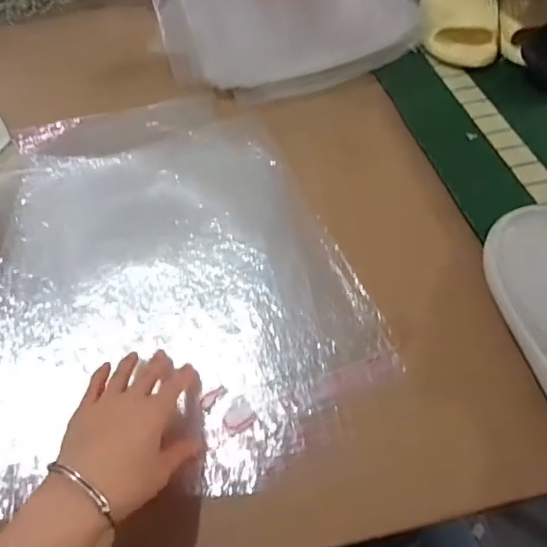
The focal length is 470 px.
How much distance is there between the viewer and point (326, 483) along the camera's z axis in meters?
0.40

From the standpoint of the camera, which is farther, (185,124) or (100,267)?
(185,124)

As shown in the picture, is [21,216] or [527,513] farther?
[527,513]

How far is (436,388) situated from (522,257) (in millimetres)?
151

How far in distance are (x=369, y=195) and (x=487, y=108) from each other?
234 mm

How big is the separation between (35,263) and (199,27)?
18.96 inches

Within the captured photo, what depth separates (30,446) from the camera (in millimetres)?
411

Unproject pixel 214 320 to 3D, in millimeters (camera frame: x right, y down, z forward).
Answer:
(-59, 47, 473)

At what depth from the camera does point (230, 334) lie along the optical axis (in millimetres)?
463

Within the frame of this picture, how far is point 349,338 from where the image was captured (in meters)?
0.46

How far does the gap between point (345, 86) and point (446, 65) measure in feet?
0.57

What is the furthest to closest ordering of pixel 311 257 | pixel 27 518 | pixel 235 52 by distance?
pixel 235 52, pixel 311 257, pixel 27 518

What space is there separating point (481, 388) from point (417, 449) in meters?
0.08

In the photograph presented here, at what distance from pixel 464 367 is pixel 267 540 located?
0.22 metres

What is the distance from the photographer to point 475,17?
2.211 ft

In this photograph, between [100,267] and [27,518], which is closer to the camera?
[27,518]

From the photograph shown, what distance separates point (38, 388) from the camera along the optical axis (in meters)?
0.44

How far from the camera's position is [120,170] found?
1.904 feet

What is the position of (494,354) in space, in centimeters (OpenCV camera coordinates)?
(20.1, 7.3, 44.1)

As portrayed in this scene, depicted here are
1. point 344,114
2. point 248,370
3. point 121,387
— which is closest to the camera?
point 121,387

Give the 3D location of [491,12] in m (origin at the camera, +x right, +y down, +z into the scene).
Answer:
(0.322, -0.387, 0.684)

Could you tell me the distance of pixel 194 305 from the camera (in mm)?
484

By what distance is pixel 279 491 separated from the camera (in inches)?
15.67
